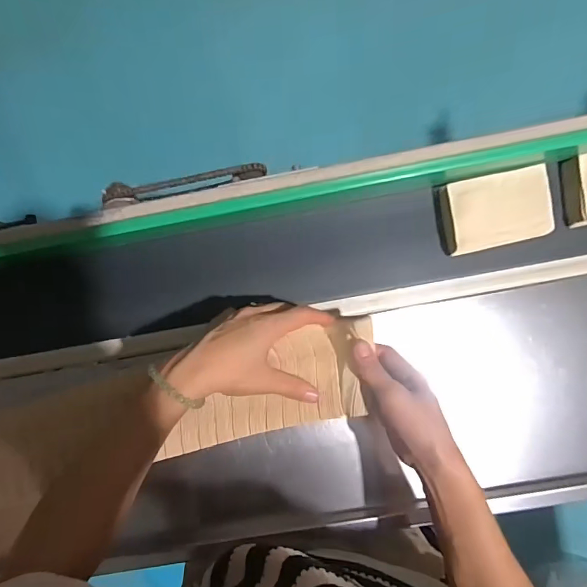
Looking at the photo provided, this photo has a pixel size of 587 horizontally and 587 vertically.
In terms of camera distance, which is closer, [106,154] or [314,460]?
[314,460]

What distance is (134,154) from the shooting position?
1739mm

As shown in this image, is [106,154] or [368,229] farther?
[106,154]

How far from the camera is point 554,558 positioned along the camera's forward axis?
123.6 cm

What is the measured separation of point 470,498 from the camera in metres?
0.36

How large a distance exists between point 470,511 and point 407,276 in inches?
16.50

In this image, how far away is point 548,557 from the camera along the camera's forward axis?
1230 millimetres

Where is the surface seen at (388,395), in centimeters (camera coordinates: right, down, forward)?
(8.6, 10.0, 39.4)

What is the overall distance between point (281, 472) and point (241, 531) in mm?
95

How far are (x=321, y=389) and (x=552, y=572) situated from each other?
1326mm

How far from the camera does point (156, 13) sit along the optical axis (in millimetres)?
1801

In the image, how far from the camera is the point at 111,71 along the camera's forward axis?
172.9 centimetres

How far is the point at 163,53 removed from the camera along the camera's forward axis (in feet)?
6.09

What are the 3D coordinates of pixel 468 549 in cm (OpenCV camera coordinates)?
(14.8, 22.2, 34.4)

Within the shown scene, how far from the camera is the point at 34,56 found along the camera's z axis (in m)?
1.57

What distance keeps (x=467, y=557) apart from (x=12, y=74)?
72.52 inches

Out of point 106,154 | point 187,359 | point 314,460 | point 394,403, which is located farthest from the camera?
point 106,154

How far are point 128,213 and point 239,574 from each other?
1.364 feet

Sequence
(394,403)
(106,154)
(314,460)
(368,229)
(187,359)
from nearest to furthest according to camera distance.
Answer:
(187,359)
(394,403)
(314,460)
(368,229)
(106,154)

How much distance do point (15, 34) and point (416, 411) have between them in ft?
5.96

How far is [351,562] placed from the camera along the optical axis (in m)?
0.43

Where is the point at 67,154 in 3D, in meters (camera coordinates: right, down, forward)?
(-0.840, -0.484, 1.607)

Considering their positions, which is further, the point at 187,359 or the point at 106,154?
the point at 106,154
